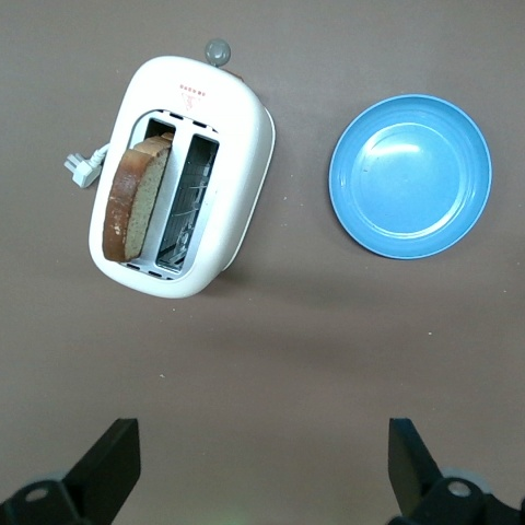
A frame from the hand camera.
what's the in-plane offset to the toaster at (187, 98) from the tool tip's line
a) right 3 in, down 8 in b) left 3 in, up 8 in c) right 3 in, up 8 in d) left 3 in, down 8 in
b
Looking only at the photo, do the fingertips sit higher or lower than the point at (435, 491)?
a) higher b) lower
a
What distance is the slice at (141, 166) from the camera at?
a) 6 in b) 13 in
b
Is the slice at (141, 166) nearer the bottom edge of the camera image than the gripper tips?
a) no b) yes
a
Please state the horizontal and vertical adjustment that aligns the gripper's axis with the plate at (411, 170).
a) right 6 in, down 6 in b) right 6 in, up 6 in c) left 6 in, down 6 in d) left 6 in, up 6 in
b
